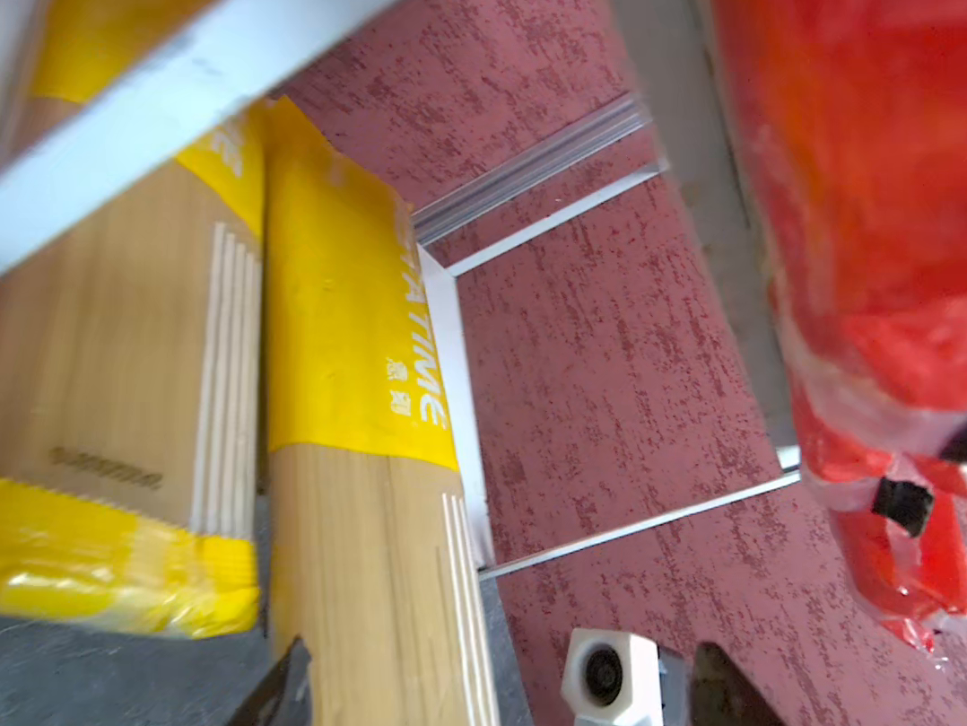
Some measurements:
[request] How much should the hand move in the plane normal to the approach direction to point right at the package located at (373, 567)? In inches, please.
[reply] 1.7 to the left; 2.6 down
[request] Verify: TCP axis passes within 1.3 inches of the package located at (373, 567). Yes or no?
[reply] No.
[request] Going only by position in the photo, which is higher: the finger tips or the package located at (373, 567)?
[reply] The package located at (373, 567).
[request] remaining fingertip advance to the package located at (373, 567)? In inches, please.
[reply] 3.2
